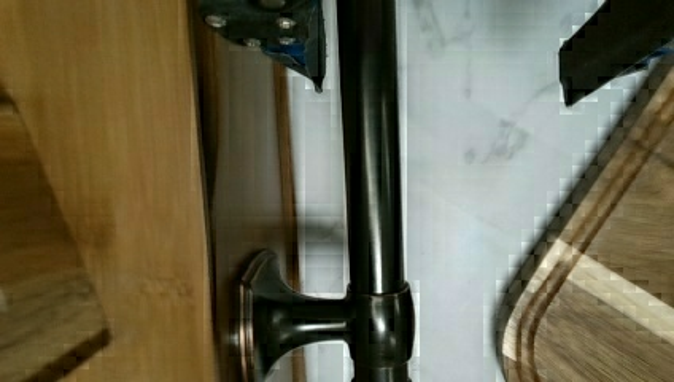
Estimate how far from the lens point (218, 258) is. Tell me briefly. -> Looking through the camera, point (218, 258) is about 0.152 m away.
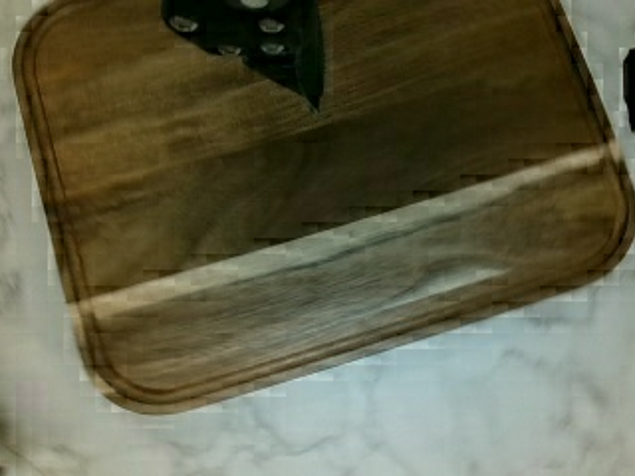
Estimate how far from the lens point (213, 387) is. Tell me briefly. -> Looking through the camera, point (213, 387) is about 0.407 m away.
